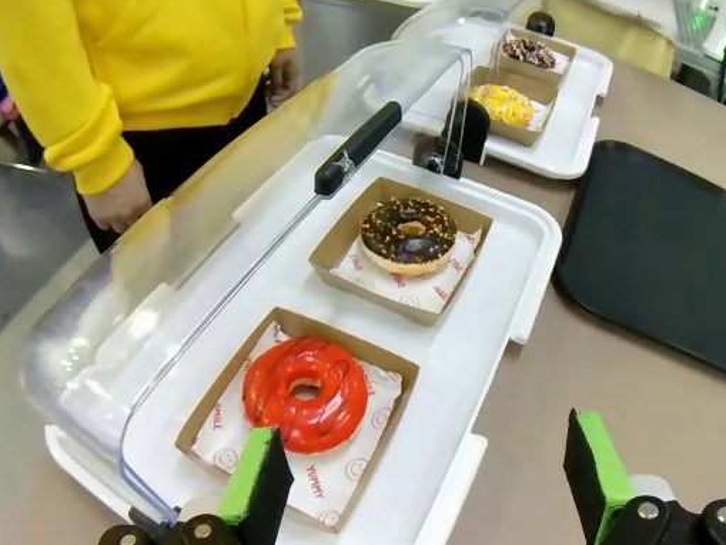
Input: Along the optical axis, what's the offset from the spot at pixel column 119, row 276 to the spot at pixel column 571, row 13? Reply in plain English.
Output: Along the viewing axis, the spot at pixel column 571, row 13 lies beyond the spot at pixel column 119, row 276 by 1.075 meters.
